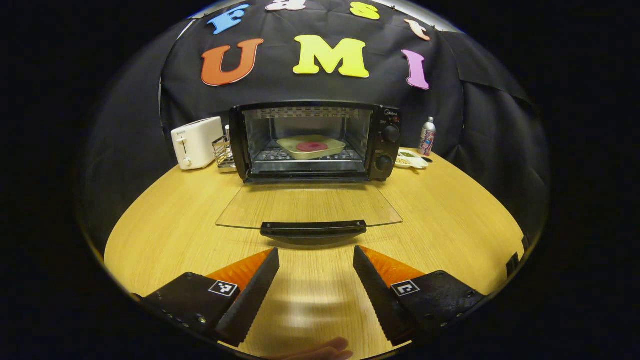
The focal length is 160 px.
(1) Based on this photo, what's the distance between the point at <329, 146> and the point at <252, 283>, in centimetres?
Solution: Around 36.8 cm.
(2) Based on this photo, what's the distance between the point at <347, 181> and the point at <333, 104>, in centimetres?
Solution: Around 19.0 cm.
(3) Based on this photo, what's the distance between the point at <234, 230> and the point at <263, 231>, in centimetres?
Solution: Around 7.7 cm.
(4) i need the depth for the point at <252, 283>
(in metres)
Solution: Looks like 0.077 m.
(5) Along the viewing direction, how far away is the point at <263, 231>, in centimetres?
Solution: 18.2 cm or so.
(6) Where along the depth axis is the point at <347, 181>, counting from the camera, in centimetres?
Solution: Maybe 35.4 cm.
